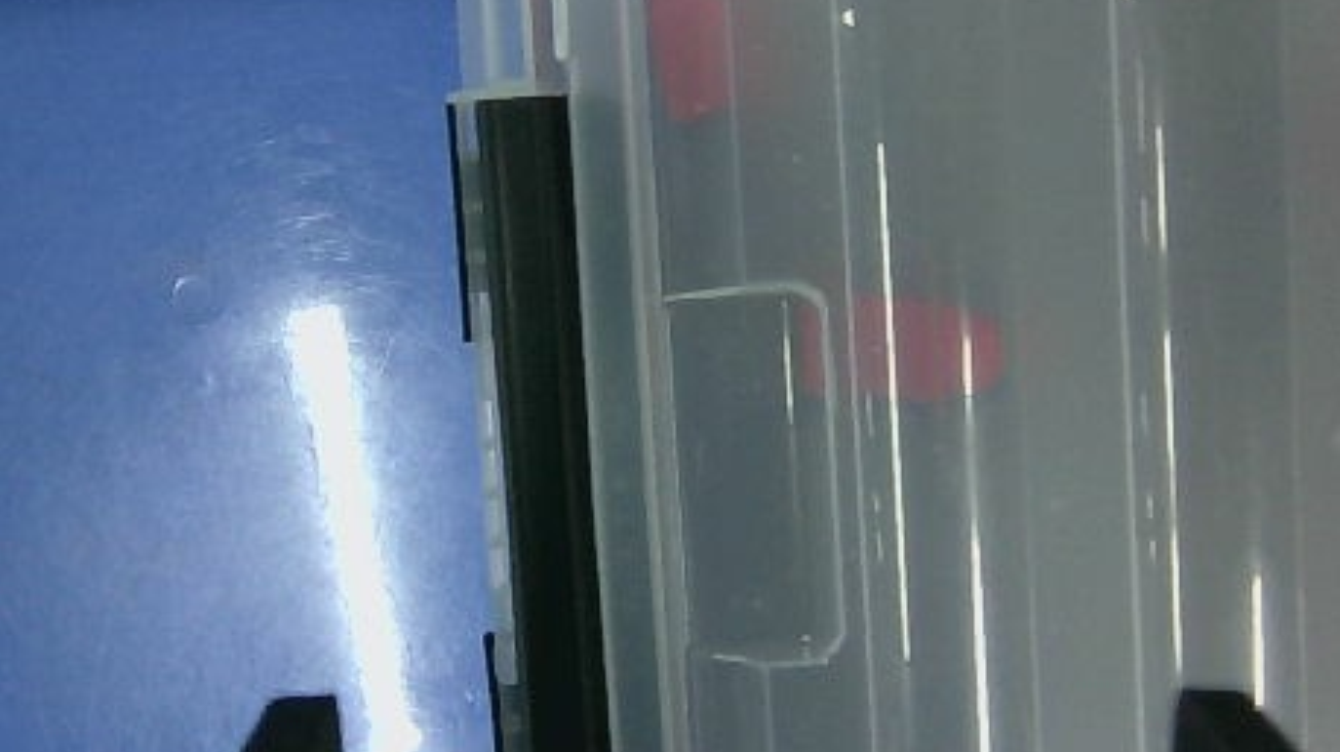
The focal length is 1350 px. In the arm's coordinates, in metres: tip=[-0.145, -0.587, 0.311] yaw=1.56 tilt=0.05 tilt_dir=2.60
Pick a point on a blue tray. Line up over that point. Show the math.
Blue tray: at (89, 147)
Spot straight below the gripper: (698, 434)
Gap right in the picture ≈ -0.197 m
Gap up in the picture ≈ 0.066 m
Picture right, in the arm's axes = (cos(yaw), sin(yaw)) = (cos(1.56), sin(1.56)) = (0.011, 1.000)
Picture up, in the arm's axes = (-sin(yaw), cos(yaw)) = (-1.000, 0.011)
Move = gap right × picture right + gap up × picture up = -0.197 × (0.011, 1.000) + 0.066 × (-1.000, 0.011) = (-0.068, -0.196) m
Goal = tip + move = (-0.145, -0.587) + (-0.068, -0.196) = (-0.213, -0.783) m
Distance to move = √((-0.068)² + (-0.196)²) = 0.207 m
Lined up before moving (within 0.02 m)? 0.207 ≥ 0.02, so no
